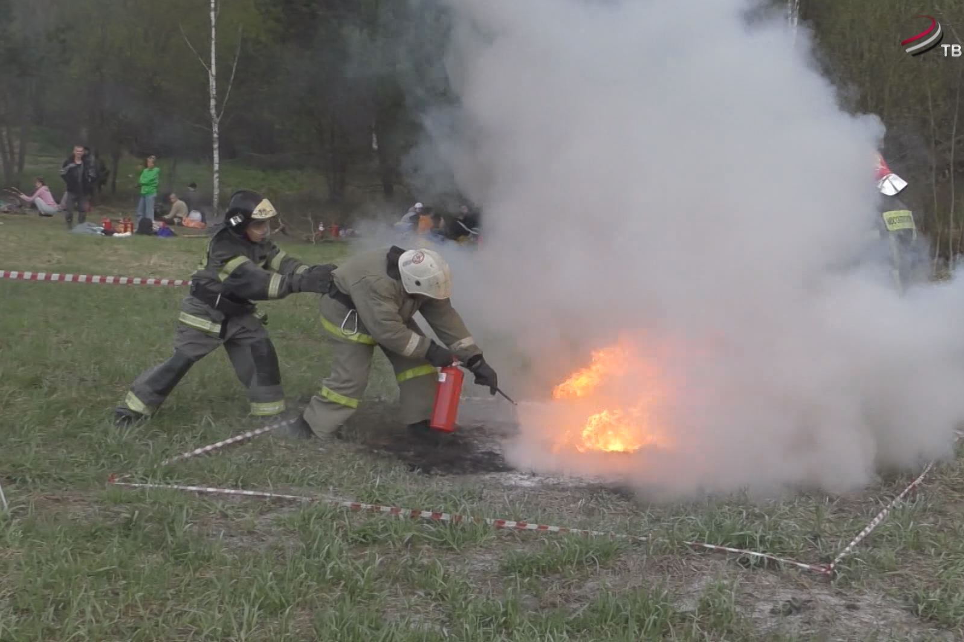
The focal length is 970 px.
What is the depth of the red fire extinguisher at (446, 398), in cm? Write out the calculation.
Opposite edges: (454, 364), (442, 431)
Physical size ~ 37.3 cm
Size in the image = sqrt((454 - 442)**2 + (431 - 364)**2) = 68 px
Depth = focal length * physical size / size in the image = 970 * 37.3 / 68 = 532.1 cm
